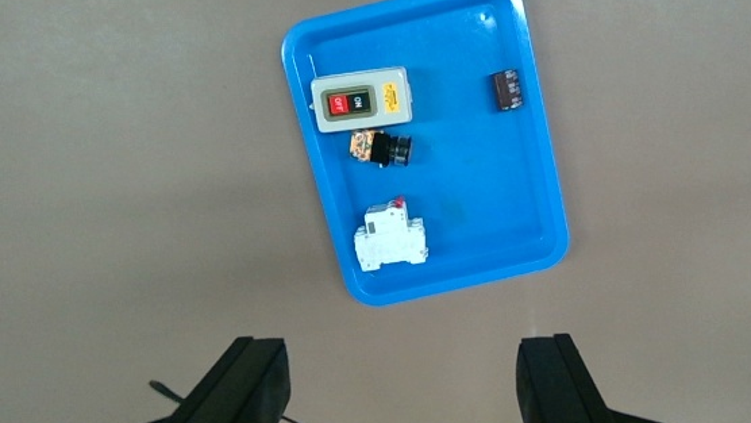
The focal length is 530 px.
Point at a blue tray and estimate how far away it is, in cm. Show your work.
Location: (478, 180)
Endpoints: (313, 171), (544, 115)
Apparent span = √((544 - 313)² + (171 - 115)²) = 238 px
Physical span ≈ 26.2 cm
Distance from the camera = focal length · physical span / apparent span = 530 · 26.2 / 238 = 58.3 cm
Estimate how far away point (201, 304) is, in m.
0.643
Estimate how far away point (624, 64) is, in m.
0.592
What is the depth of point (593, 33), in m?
0.585
